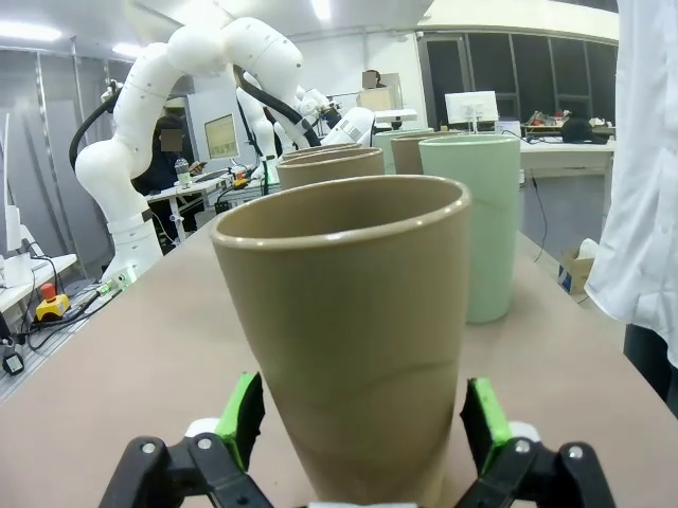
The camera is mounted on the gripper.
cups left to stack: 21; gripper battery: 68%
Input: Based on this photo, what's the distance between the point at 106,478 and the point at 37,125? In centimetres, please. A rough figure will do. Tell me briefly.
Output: Roughly 418 cm in a straight line.
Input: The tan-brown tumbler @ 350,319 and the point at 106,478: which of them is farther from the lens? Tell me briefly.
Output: The point at 106,478 is farther.
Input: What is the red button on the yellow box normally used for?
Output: It is normally used to stop a machine quickly in an emergency.
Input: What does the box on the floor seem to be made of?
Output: Brown cardboard
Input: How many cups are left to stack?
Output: There are 21 cups left to stack.
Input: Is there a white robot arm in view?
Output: Yes, there is a white robot arm on the left.
